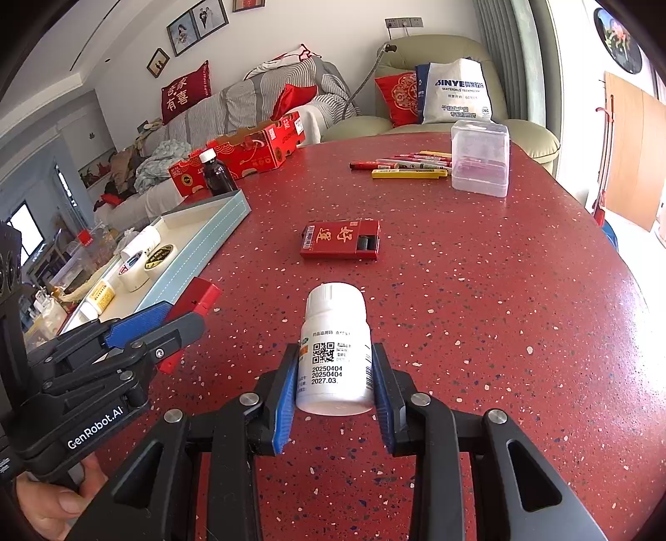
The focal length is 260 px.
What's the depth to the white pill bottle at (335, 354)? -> around 9.7 cm
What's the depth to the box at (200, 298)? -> around 14.7 cm
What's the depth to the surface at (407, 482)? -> around 8.9 cm
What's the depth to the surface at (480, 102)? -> around 72.6 cm
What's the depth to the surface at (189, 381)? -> around 15.7 cm
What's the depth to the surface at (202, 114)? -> around 153.0 cm
